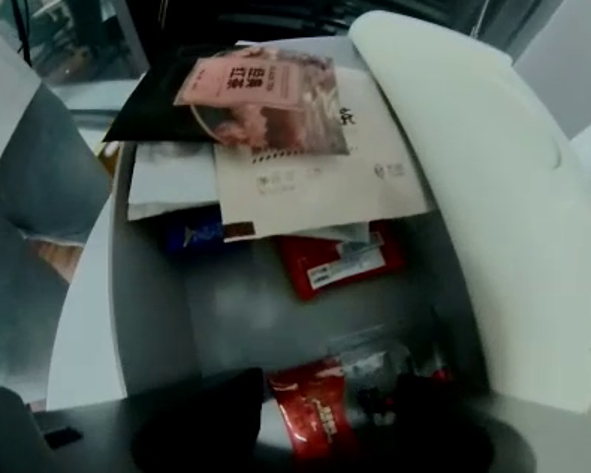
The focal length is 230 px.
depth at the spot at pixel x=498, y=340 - 2.0 in
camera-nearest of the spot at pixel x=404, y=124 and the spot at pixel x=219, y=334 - the spot at pixel x=404, y=124
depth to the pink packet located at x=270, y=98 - 3.5 in
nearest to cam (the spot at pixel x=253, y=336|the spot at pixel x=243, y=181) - the spot at pixel x=243, y=181
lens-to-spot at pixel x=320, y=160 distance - 3.3 in
